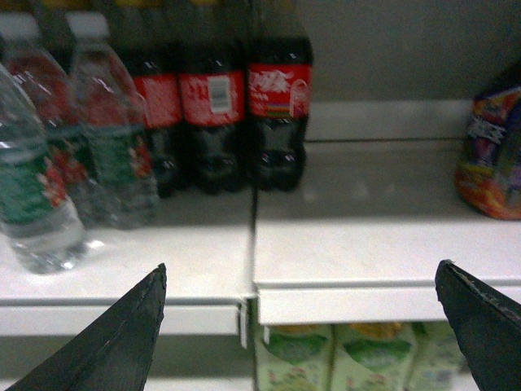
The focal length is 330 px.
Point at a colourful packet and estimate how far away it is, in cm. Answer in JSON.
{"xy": [492, 155], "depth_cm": 35.4}
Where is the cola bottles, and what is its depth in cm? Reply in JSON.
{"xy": [221, 107], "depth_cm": 38.7}
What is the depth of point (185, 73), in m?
0.37
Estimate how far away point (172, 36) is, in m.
0.38
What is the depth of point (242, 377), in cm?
48.4
